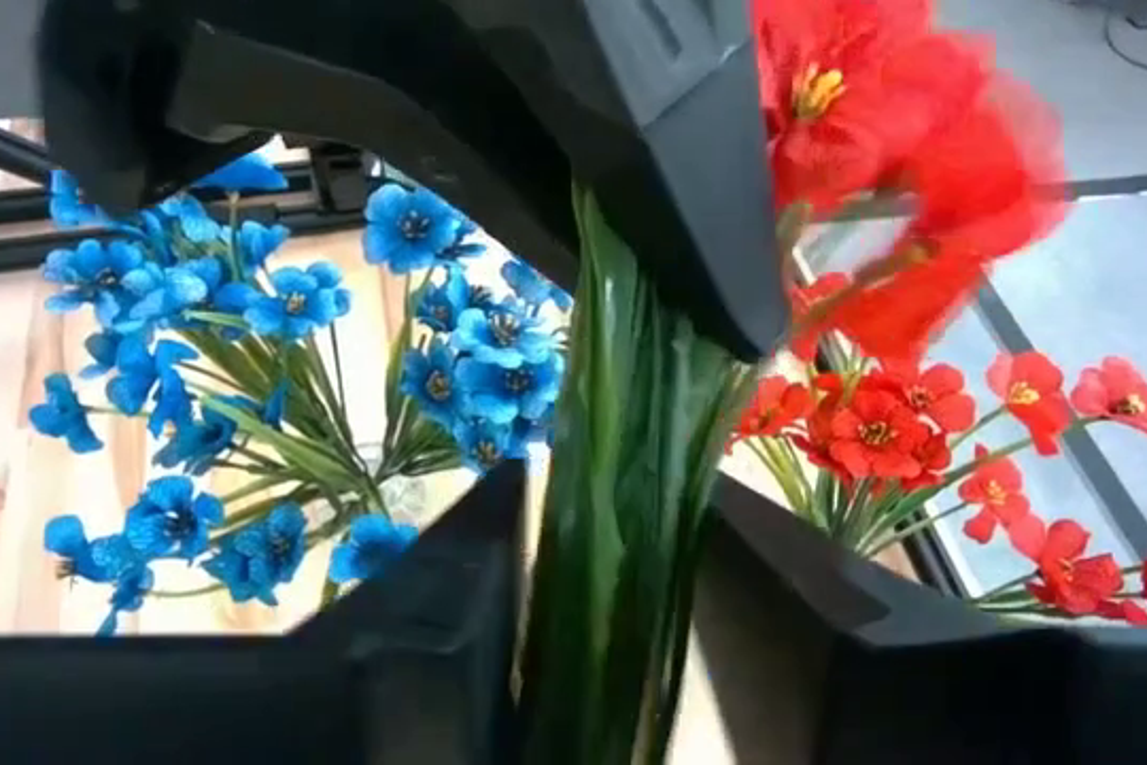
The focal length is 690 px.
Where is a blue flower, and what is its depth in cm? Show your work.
Location: (377, 540)
Edge pixels: (337, 582), (389, 524)
Apparent span = √((389 − 337)² + (582 − 524)²) = 78 px
Physical span ≈ 2.9 cm
Depth = focal length × physical span ÷ apparent span = 690 × 2.9 ÷ 78 = 25.7 cm
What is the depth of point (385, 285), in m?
0.59
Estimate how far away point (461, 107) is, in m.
0.09
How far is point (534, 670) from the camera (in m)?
0.09
